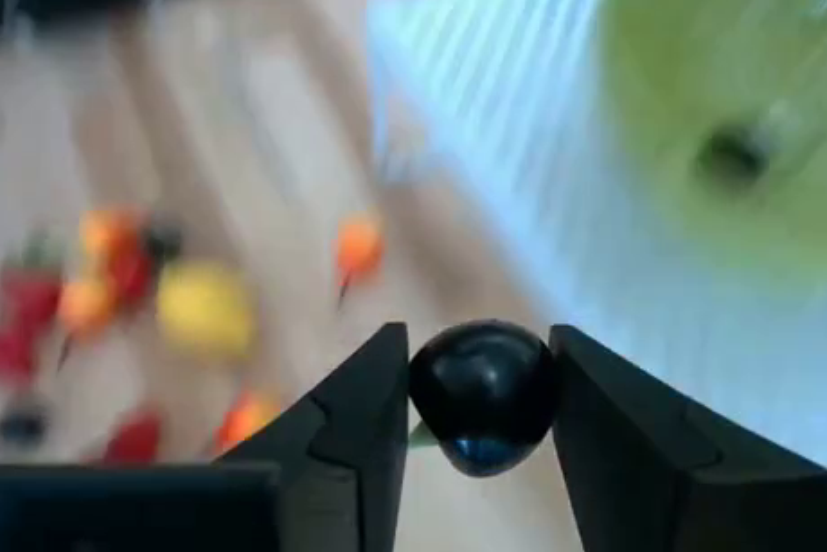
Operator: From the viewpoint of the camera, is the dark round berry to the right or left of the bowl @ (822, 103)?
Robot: Left
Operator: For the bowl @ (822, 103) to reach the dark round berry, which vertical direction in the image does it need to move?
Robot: Down
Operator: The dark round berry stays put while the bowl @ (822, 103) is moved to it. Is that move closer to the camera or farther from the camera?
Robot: Closer
